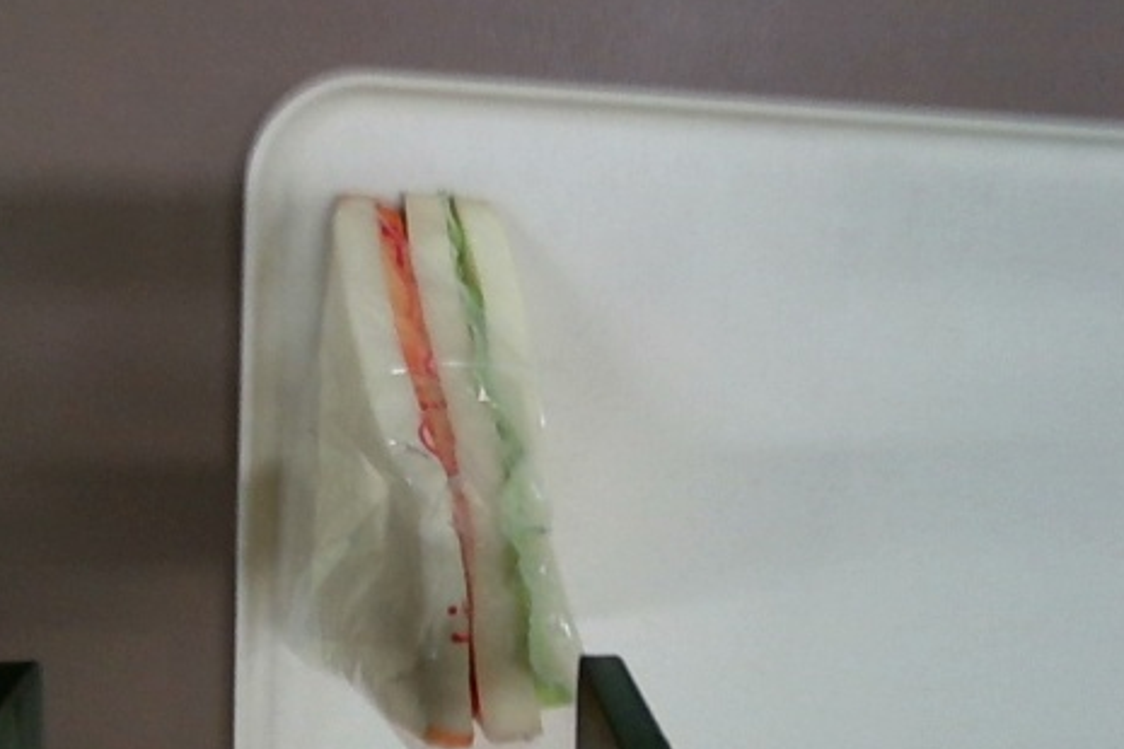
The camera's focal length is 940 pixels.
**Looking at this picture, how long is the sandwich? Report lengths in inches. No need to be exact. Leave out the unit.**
6

